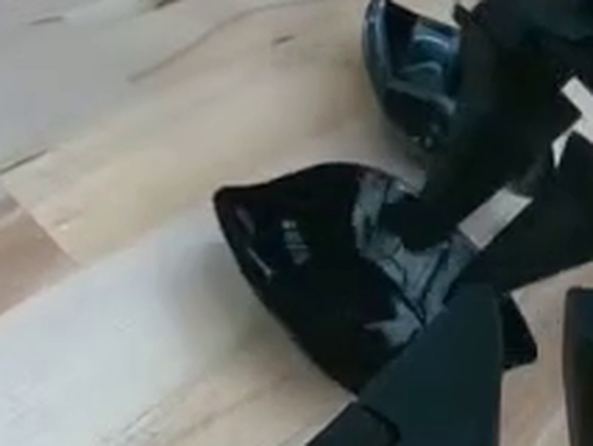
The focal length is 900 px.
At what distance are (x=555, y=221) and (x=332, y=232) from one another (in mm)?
70

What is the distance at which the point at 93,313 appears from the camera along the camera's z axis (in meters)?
0.272

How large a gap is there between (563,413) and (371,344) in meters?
0.088

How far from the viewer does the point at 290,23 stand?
0.393m

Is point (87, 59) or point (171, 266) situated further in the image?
point (87, 59)

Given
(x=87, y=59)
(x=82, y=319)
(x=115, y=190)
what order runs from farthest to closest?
(x=87, y=59), (x=115, y=190), (x=82, y=319)

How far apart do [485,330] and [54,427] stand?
181 millimetres

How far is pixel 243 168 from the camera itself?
329mm

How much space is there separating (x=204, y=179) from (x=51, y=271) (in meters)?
0.065

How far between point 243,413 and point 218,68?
0.145 meters

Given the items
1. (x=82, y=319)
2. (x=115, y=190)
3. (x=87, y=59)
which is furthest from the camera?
(x=87, y=59)

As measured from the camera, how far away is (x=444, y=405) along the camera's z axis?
74mm

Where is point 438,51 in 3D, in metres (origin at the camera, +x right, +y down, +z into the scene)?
(0.060, -0.072, 0.373)

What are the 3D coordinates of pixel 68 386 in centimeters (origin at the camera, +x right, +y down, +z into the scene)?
(-5.9, 4.3, 25.6)

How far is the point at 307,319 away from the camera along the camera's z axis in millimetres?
277

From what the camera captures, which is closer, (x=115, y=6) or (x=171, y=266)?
(x=171, y=266)

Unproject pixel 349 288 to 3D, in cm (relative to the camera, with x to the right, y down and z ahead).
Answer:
(1.7, 2.0, 28.1)

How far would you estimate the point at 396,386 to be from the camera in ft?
0.258

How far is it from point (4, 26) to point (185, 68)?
0.062m

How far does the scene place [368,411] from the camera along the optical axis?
0.243ft

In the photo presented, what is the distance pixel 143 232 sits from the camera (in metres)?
0.295

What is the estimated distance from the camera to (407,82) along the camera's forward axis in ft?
1.160
